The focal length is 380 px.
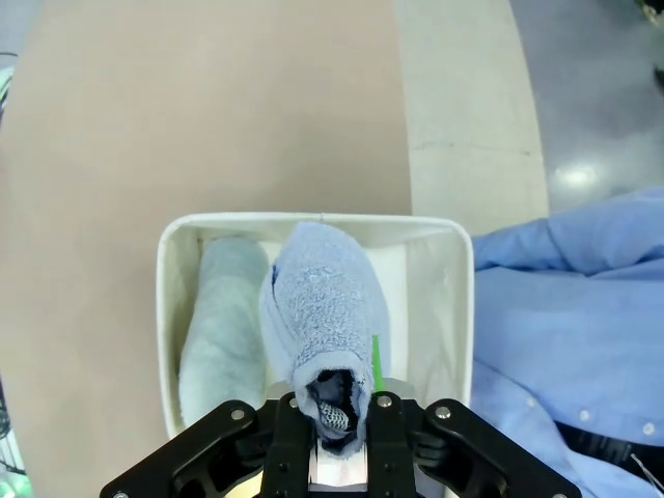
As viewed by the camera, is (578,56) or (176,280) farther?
(578,56)

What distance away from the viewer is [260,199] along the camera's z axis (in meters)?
0.446

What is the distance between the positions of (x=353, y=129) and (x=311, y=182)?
0.298ft

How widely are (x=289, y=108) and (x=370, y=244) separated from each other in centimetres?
20.2

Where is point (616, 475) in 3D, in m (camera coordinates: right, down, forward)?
(0.274, 0.211, 0.242)

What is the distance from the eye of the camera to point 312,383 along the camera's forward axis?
10.3cm

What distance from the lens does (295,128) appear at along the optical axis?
45.6 cm

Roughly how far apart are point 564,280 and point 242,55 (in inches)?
20.00

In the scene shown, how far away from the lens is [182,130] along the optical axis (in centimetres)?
42.9

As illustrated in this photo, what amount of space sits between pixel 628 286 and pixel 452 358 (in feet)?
0.687

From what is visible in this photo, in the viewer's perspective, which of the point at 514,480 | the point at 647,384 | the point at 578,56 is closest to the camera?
the point at 514,480

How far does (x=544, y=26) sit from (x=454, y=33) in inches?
28.01

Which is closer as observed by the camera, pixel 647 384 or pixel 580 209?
pixel 647 384

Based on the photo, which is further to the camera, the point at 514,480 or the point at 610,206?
the point at 610,206

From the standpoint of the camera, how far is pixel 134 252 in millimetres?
416

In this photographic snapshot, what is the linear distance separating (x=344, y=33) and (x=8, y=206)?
1.752 ft

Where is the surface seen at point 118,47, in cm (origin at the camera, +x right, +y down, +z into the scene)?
(-30.1, -29.5, 41.1)

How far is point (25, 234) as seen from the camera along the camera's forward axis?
1.260ft

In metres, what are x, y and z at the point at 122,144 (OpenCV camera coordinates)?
(-0.267, -0.143, 0.414)

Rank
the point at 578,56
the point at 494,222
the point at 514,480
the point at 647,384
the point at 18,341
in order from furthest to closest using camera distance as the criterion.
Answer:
the point at 578,56 → the point at 494,222 → the point at 18,341 → the point at 647,384 → the point at 514,480

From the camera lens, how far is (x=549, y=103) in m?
1.587

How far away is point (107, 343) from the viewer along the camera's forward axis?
1.331 feet

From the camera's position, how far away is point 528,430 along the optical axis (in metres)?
0.378
